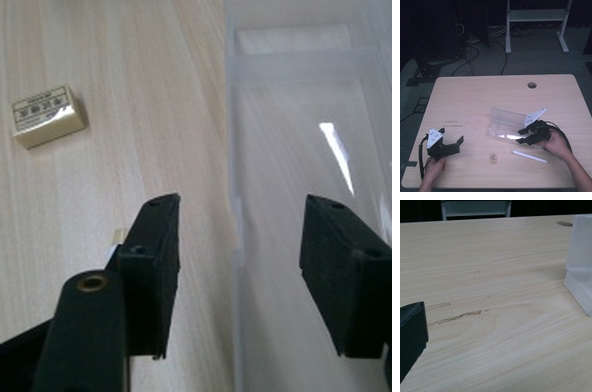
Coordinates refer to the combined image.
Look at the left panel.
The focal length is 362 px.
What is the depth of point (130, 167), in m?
0.173
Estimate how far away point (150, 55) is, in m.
0.203
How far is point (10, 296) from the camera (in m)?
0.151
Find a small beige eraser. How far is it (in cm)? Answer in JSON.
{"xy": [48, 115], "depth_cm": 17.5}
